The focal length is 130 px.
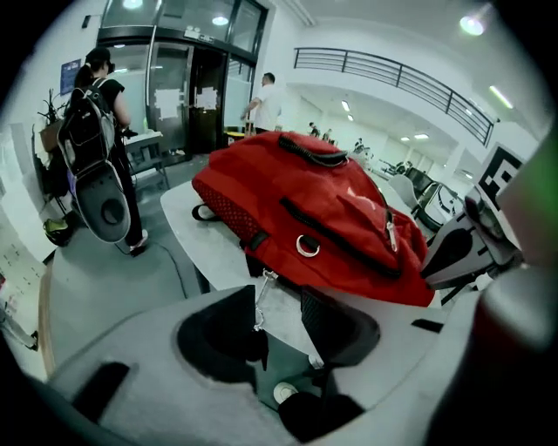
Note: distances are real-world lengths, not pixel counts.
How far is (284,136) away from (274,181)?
5.4cm

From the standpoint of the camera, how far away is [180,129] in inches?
74.72

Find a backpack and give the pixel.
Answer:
[96,130]

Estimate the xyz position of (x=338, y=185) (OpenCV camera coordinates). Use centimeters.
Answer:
(10.5, -6.7, 21.9)

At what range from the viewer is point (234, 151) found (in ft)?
0.512

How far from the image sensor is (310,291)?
0.318 ft

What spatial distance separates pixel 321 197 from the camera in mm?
151

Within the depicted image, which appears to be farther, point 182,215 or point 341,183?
point 341,183

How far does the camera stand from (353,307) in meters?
0.061

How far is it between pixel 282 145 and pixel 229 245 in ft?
0.481

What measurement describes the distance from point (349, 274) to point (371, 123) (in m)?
5.780

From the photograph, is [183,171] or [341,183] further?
[183,171]

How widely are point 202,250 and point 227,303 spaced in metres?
0.116

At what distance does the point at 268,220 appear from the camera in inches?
6.03

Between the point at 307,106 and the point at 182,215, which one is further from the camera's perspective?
the point at 307,106

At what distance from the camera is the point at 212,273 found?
14.3cm

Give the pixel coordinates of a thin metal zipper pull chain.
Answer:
(264, 285)

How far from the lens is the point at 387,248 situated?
0.153m

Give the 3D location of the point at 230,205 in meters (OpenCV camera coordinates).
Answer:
(-0.062, -0.022, 0.160)
